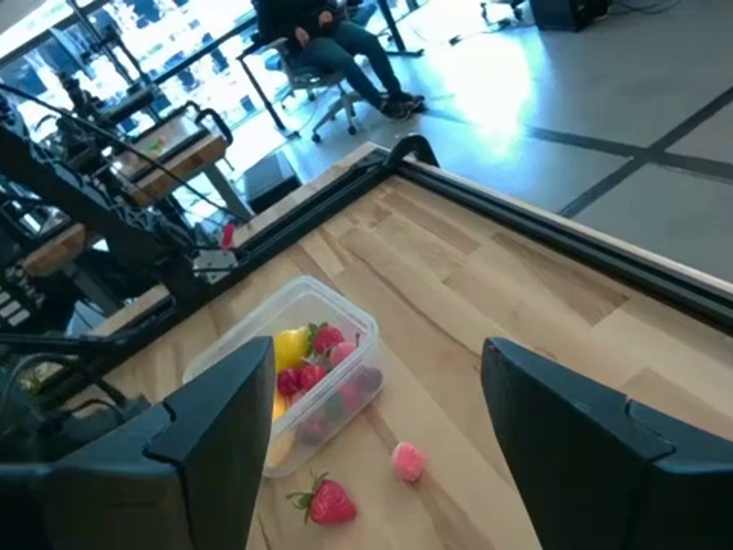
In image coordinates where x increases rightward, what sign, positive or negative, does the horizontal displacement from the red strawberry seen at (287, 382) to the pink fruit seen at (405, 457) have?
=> Positive
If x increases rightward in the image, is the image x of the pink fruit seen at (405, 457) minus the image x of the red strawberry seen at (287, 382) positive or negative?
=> Positive
